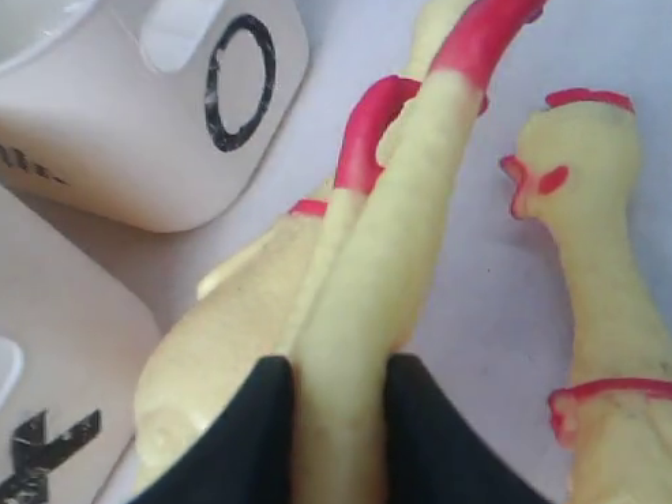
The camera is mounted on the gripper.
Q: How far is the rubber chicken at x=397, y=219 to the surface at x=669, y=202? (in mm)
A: Around 221 millimetres.
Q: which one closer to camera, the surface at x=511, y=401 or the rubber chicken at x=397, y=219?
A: The rubber chicken at x=397, y=219 is nearer the lens.
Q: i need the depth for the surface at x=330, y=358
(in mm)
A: It's roughly 104 millimetres from the lens.
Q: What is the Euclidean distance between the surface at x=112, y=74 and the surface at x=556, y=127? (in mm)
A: Close to 183 millimetres.
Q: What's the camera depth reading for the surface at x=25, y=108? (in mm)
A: Looks like 256 millimetres.
